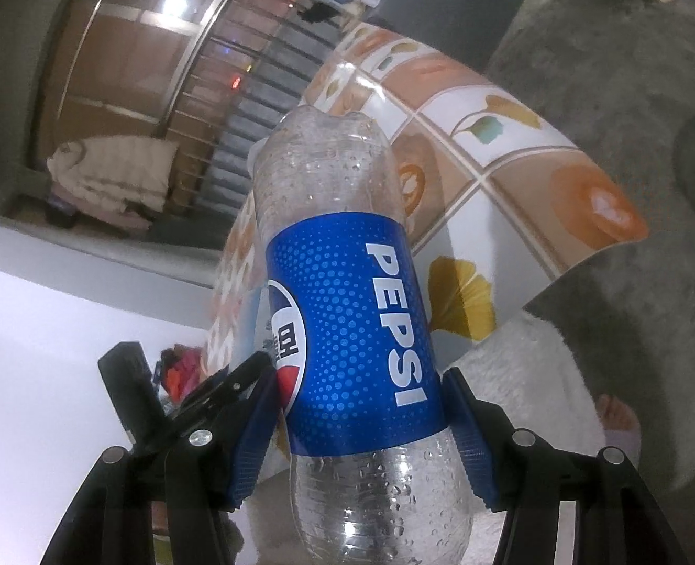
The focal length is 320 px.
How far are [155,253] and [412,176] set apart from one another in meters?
1.677

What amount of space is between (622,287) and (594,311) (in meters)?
0.069

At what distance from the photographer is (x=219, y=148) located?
7.090 feet

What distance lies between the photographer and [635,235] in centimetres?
9.2

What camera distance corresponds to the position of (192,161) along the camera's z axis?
2.162m

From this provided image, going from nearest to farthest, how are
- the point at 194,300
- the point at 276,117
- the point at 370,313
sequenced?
the point at 370,313, the point at 194,300, the point at 276,117

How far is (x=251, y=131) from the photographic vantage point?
2137 millimetres

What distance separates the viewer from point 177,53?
1.600 meters

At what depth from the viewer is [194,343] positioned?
56.45 inches

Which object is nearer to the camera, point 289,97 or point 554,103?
point 554,103

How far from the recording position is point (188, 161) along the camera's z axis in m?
2.154

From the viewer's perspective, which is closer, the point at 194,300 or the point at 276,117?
the point at 194,300

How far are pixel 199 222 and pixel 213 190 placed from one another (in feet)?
0.939

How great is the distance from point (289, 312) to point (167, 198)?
8.075 feet

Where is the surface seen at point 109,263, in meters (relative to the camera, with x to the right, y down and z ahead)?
(-1.199, -0.106, 1.296)

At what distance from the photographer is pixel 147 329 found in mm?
1300

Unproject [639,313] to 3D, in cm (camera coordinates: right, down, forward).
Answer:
(48.2, 4.7, 36.9)

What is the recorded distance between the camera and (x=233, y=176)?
236.0 centimetres

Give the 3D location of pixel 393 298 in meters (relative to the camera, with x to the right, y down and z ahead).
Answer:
(0.014, 0.005, 0.102)

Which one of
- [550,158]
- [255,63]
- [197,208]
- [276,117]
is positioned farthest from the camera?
[197,208]

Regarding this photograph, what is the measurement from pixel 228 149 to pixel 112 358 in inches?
92.50

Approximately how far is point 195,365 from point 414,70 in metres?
1.529

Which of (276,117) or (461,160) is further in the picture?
(276,117)
